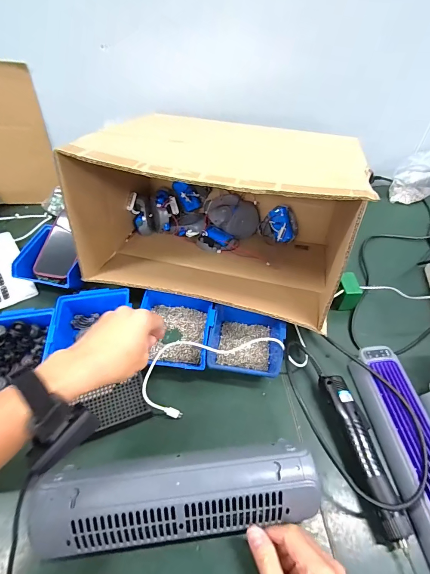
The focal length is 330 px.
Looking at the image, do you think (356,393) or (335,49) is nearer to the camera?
(356,393)

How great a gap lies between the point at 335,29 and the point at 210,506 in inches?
39.12

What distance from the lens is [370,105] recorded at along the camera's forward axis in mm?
823

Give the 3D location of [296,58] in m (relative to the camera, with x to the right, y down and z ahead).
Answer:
(0.209, -0.583, 0.830)

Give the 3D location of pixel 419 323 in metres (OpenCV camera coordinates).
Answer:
(0.381, 0.069, 0.608)

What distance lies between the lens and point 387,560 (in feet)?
1.235

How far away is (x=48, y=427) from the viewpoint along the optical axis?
0.973 ft

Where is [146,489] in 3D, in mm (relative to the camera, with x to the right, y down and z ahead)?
(-74, 217, 350)

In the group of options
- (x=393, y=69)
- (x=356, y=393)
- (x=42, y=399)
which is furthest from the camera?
(x=393, y=69)

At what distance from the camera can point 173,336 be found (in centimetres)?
55.0

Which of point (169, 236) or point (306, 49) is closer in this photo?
point (169, 236)

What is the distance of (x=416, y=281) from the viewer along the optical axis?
662mm

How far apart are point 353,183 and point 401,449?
35.7 centimetres

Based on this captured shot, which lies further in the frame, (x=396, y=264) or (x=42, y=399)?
(x=396, y=264)

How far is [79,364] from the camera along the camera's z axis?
33.0cm

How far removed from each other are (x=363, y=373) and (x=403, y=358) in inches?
2.99

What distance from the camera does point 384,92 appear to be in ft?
2.611

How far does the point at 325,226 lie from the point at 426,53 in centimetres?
45.9

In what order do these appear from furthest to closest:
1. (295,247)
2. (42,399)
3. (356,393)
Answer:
(295,247) → (356,393) → (42,399)

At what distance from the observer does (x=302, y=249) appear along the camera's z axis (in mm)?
684

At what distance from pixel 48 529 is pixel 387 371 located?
0.483 meters

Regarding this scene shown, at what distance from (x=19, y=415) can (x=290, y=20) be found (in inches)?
38.36

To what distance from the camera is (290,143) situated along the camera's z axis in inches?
21.96
